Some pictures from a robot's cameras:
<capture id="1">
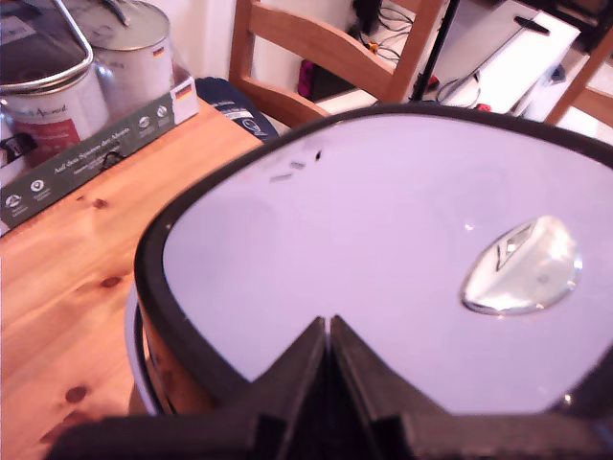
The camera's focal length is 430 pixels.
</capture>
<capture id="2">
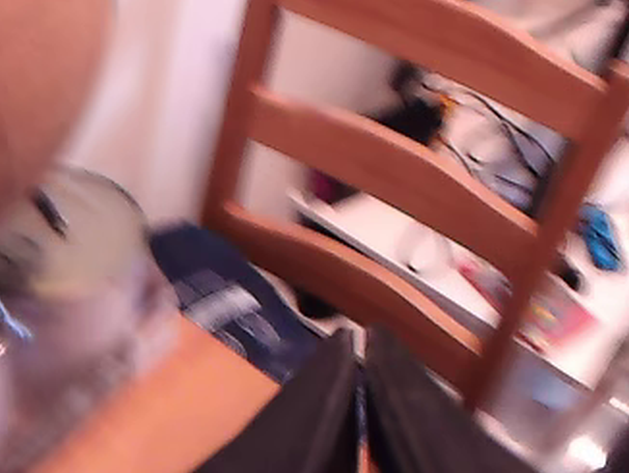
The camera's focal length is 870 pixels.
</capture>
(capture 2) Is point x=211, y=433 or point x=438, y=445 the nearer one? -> Point x=438, y=445.
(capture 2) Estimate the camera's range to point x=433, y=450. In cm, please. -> 9.5 centimeters.
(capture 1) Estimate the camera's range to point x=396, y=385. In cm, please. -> 8.9 centimeters.
